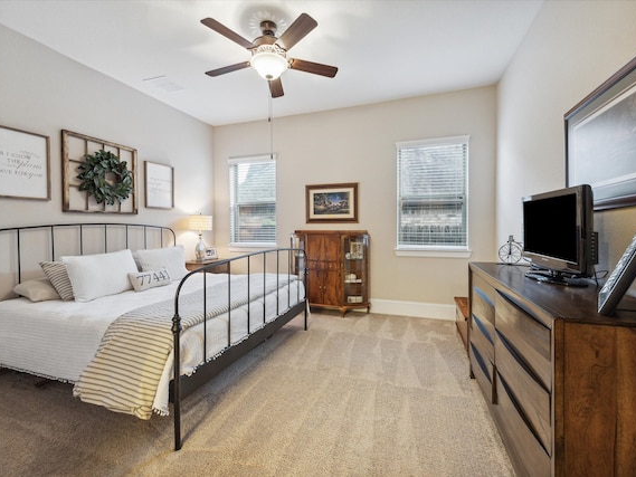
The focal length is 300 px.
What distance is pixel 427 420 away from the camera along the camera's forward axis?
6.31 feet

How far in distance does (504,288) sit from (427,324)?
7.92ft

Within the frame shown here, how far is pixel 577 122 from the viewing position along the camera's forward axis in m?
1.84

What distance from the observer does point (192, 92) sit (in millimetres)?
3720

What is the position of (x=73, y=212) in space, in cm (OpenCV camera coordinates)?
(-246, -26, 299)

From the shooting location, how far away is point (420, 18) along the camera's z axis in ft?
8.12

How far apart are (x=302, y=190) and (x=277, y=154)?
2.27 ft

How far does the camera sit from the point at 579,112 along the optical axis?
1.81 m

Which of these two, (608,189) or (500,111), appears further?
(500,111)

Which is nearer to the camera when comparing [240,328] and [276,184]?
[240,328]

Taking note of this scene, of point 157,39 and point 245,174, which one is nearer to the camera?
point 157,39

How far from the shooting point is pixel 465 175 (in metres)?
3.88

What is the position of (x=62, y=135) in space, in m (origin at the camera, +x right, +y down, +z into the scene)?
(-2.47, -0.99, 2.87)

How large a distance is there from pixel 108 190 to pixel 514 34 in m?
4.21

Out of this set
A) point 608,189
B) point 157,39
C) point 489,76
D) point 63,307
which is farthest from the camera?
point 489,76

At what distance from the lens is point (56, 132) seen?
2.84 meters

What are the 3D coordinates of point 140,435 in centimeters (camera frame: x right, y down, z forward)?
(-104, 115, 175)

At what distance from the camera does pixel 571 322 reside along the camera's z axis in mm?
965

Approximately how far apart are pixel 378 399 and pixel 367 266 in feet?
7.01

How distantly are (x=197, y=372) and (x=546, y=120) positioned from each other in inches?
118

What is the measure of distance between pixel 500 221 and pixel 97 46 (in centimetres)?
449

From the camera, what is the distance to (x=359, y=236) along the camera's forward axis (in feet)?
13.3

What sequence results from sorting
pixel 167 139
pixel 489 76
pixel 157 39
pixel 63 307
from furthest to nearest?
1. pixel 167 139
2. pixel 489 76
3. pixel 157 39
4. pixel 63 307
